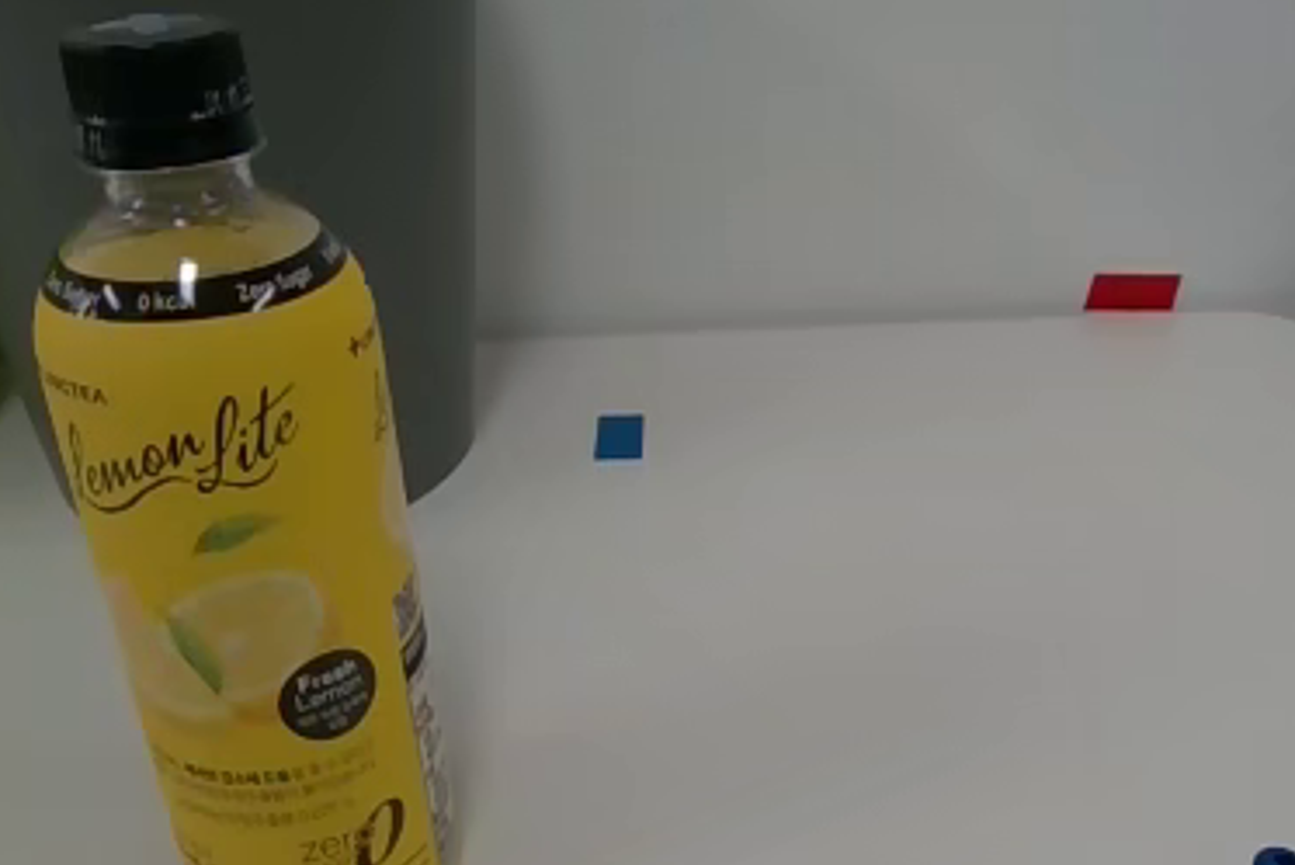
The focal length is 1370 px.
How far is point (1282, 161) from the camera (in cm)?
61.8
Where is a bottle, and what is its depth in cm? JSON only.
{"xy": [230, 578], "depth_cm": 25.7}
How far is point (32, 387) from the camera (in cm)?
45.4
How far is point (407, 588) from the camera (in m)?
0.293
